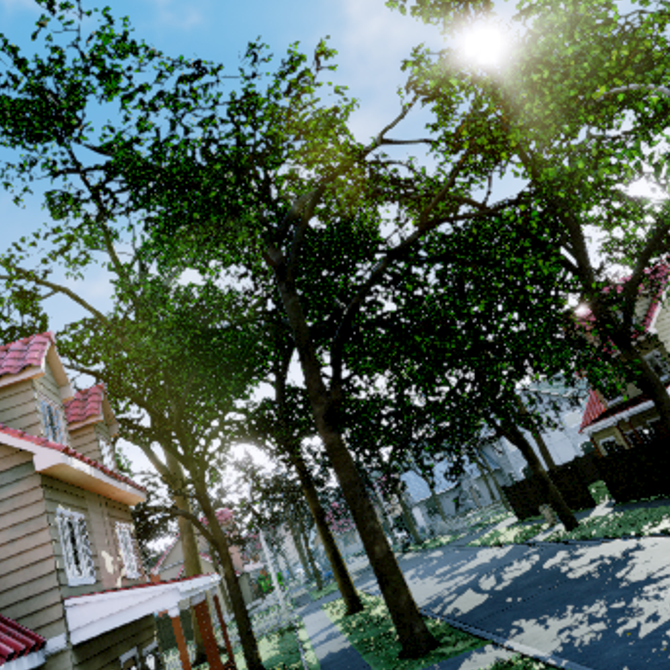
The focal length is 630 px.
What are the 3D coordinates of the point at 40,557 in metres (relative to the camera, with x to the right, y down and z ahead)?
(-5.39, 3.87, 11.73)

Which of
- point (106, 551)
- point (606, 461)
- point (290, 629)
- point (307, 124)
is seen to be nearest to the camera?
point (106, 551)

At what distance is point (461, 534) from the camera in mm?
55654

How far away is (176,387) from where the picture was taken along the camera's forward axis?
27736 mm

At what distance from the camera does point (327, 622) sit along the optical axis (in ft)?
109

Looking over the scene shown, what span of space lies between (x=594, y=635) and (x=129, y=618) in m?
9.17

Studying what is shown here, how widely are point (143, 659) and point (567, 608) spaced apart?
10418 millimetres

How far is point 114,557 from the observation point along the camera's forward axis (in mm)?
16170

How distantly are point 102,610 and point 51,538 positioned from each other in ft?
5.10

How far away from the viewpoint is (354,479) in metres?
19.2

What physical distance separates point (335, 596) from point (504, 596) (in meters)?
26.7

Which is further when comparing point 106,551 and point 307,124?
point 307,124

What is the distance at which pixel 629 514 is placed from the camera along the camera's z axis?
90.8 feet

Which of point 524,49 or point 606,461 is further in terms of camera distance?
point 606,461

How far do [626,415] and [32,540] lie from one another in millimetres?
30584

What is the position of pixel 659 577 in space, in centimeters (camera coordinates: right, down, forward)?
(750, 541, 1685)

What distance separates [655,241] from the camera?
1990 centimetres

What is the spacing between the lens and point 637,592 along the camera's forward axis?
16.2 metres

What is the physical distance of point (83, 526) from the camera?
1420 centimetres

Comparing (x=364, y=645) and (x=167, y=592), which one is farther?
(x=364, y=645)

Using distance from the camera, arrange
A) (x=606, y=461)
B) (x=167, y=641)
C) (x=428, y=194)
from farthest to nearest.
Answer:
(x=167, y=641) > (x=606, y=461) > (x=428, y=194)

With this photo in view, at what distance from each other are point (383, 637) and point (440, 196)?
1491 cm

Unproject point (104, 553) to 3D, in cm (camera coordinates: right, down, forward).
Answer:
(-549, 492, 1533)
